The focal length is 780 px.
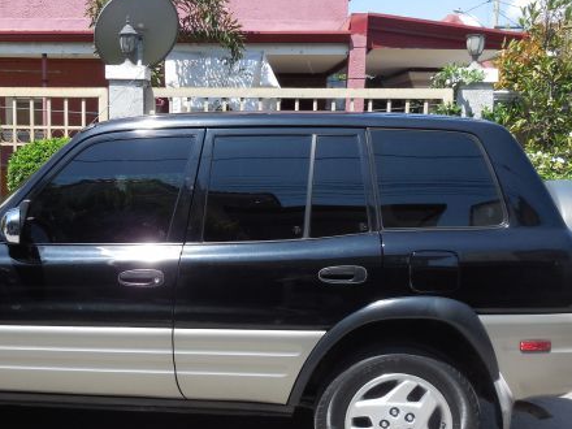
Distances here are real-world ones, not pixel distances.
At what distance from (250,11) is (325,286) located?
1039cm

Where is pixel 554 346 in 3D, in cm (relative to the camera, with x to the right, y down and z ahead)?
(128, 63, 382)

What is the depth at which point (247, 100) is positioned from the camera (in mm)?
10463

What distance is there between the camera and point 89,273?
380 cm

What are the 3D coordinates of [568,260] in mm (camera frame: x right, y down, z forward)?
(1338, 224, 3832)

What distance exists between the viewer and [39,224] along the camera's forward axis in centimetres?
391

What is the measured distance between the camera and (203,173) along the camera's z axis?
3925 mm

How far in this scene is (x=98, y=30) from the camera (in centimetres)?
760

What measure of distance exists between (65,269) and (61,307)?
0.19 metres

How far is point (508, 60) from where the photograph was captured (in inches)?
317

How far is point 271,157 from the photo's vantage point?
3946mm

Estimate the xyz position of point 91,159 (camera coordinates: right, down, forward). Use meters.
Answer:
(-1.00, -0.29, 3.97)

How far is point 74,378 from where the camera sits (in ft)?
12.7

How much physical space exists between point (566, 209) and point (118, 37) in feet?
15.7

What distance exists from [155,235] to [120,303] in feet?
1.25

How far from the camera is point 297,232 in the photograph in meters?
3.86

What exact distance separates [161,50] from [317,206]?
4.37 metres

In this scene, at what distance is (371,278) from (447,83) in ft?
16.4
